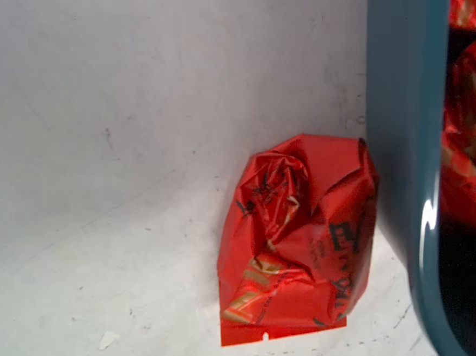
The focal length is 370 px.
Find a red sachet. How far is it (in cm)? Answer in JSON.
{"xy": [297, 237], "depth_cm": 10.9}
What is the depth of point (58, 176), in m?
0.123
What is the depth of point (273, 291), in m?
0.116
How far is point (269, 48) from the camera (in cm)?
12.4
